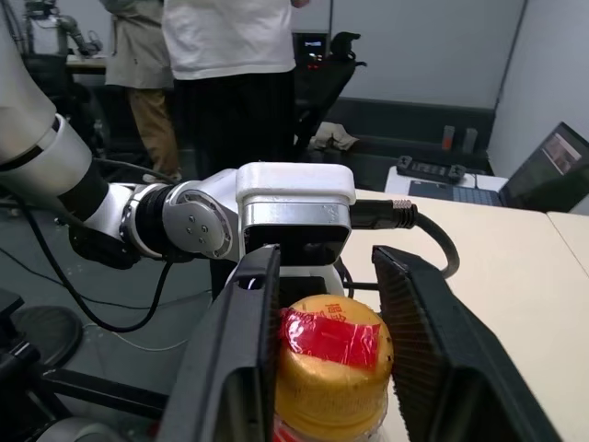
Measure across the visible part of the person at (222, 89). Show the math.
True size ~ 30.2 cm
Edges: (176, 89), (293, 89)
Apparent size = 293 - 176 = 117 px
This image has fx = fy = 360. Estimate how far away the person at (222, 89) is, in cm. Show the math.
Depth = focal length * true size / apparent size = 360 * 30.2 / 117 = 92.9 cm
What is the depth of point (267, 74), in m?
0.90
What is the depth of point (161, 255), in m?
0.31
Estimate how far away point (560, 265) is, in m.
0.47
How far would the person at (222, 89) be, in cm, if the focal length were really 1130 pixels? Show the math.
Depth = focal length * true size / apparent size = 1130 * 30.2 / 117 = 291.7 cm
